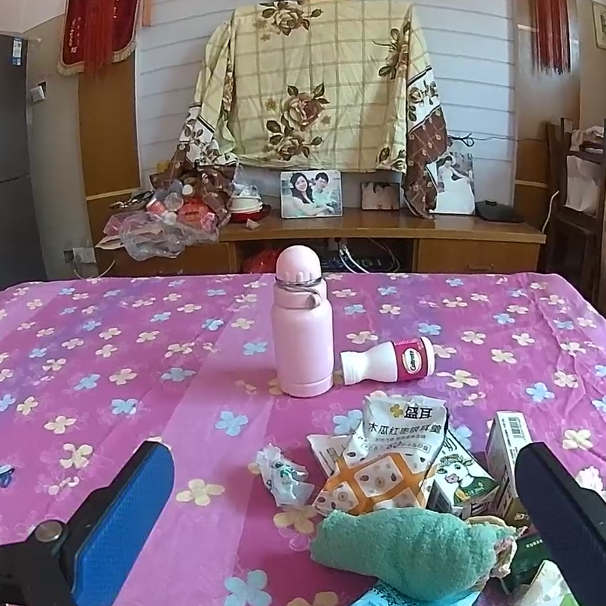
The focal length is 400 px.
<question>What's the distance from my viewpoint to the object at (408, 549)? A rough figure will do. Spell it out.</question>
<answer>Twenty-one centimetres.</answer>
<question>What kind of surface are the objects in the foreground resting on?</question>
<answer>A flowered cloth</answer>
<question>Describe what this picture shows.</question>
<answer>A gripper reaches over a flower-patterned cloth holding a pink bottle, a white bottle lying on its side, some packets and boxes, and a soft green item, with a wooden cabinet and framed photos behind.</answer>
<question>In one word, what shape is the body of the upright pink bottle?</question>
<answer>Cylindrical</answer>
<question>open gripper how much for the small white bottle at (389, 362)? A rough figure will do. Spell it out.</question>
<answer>Five centimetres.</answer>
